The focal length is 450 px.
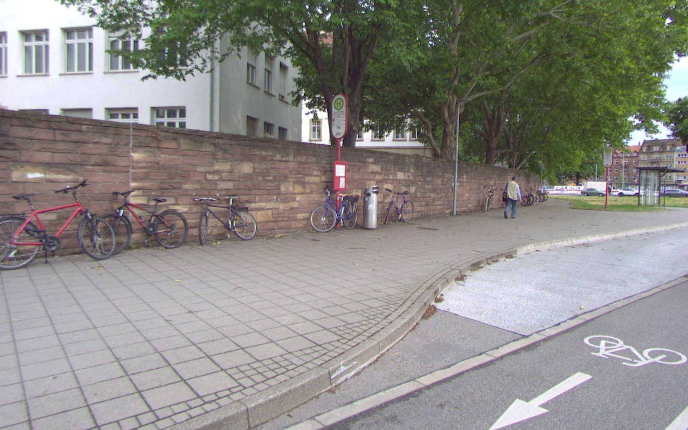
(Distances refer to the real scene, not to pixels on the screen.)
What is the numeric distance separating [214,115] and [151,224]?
36.5 ft

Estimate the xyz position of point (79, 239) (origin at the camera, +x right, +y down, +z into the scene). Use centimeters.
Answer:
(-404, 36, 699)

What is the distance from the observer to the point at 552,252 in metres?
10.5

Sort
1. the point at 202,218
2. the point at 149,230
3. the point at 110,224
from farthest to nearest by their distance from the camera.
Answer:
1. the point at 202,218
2. the point at 149,230
3. the point at 110,224

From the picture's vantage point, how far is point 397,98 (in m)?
17.7

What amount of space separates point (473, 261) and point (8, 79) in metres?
22.8

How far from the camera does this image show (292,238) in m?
10.3

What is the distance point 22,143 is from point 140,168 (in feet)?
6.10

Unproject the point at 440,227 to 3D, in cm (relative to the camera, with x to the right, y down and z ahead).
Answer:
(285, 35, 1322)

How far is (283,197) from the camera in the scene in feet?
36.6

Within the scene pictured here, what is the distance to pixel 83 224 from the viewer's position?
24.6ft

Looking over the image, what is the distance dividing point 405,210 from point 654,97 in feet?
68.2

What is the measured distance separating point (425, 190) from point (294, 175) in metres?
6.69

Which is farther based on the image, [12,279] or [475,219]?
[475,219]

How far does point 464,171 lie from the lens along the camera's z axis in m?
19.3

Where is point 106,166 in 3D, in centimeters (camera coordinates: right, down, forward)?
(-419, -82, 802)

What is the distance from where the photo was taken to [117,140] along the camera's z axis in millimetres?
8090

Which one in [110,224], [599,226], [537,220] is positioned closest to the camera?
[110,224]

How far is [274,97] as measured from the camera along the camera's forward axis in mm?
24172

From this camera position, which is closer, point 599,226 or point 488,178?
point 599,226

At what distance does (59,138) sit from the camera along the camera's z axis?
7.43 meters

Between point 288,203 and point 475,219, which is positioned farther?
point 475,219

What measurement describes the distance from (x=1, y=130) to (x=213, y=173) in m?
3.69
